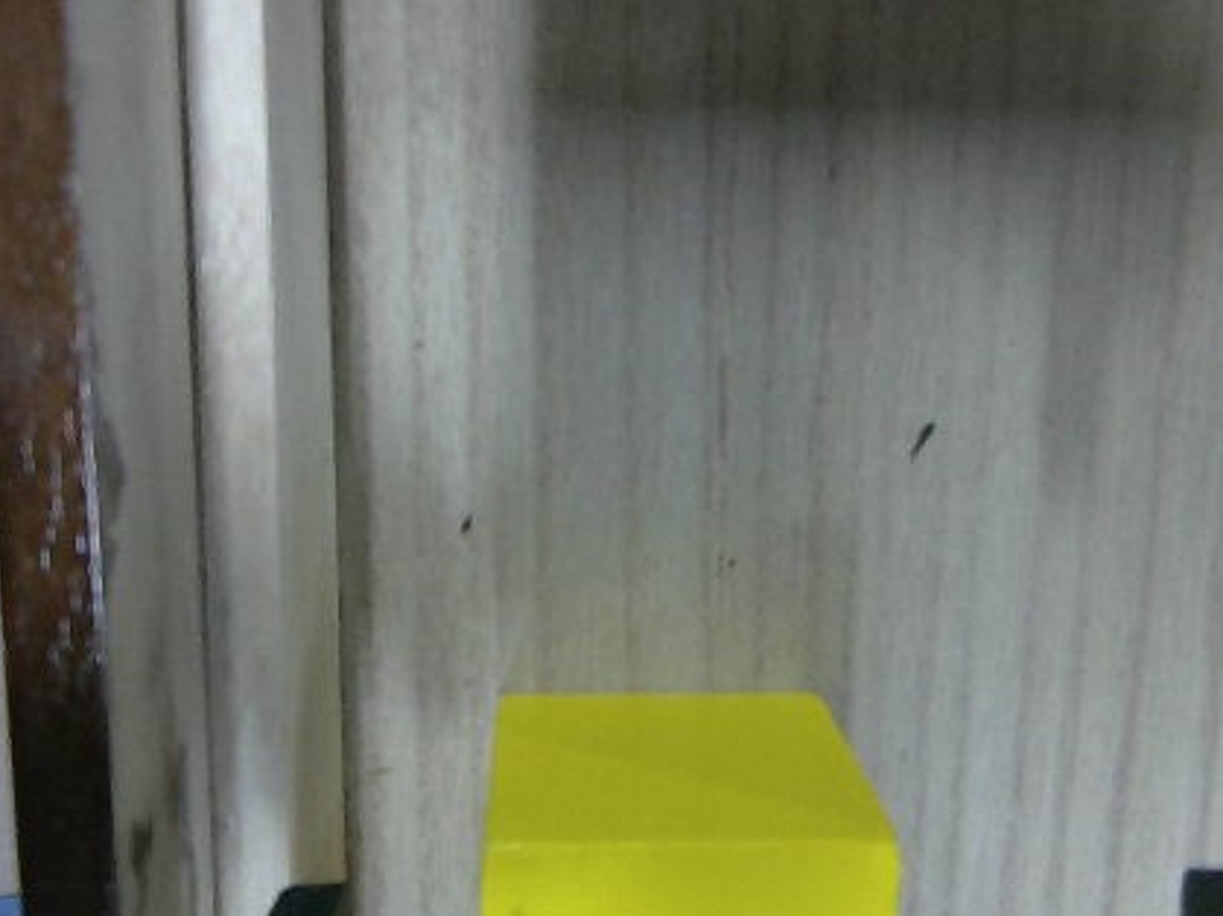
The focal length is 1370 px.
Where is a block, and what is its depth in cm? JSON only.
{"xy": [687, 847], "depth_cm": 15.7}
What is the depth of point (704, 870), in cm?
15.7
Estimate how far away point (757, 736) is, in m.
0.188
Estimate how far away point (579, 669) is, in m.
0.201
